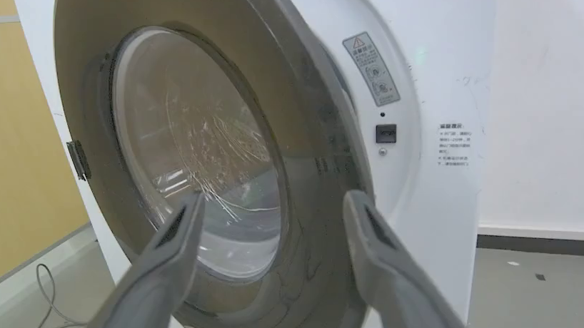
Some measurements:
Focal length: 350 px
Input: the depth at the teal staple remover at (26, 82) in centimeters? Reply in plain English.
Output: The camera can't see the teal staple remover from here.
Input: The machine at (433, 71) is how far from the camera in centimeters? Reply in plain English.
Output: About 35.0 centimeters.
